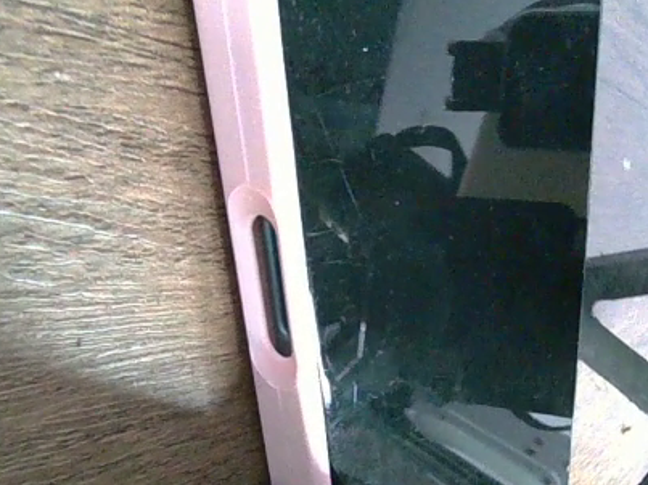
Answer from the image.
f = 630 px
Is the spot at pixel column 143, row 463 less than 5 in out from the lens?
yes
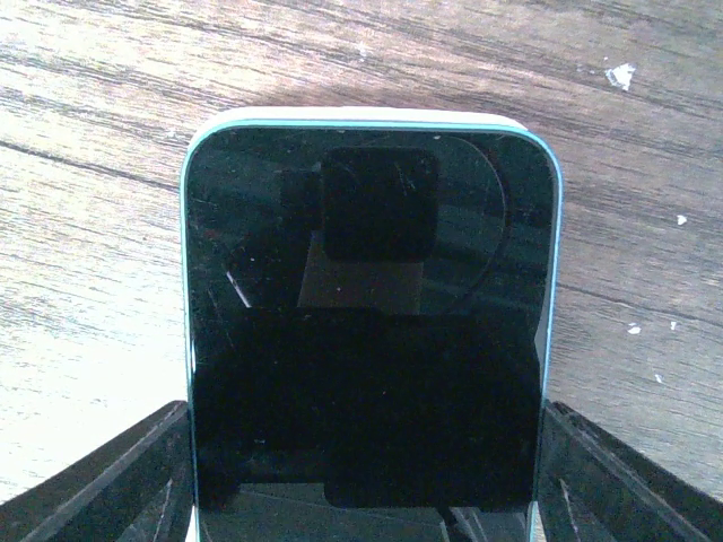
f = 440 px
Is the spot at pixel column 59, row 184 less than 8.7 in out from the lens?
yes
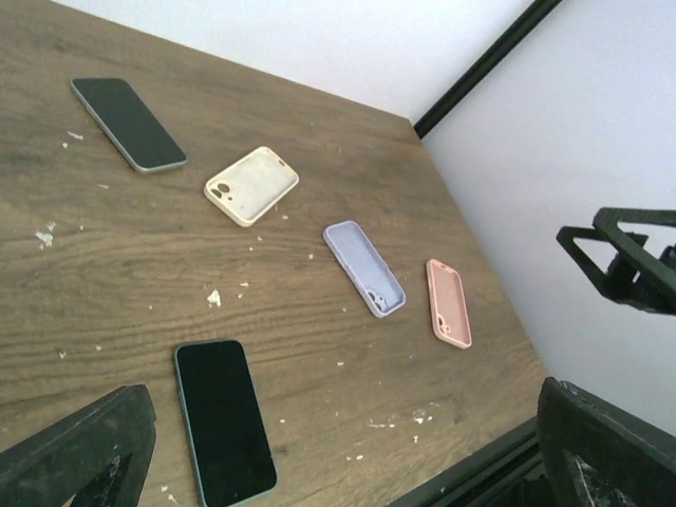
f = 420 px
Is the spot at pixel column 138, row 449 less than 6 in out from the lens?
yes
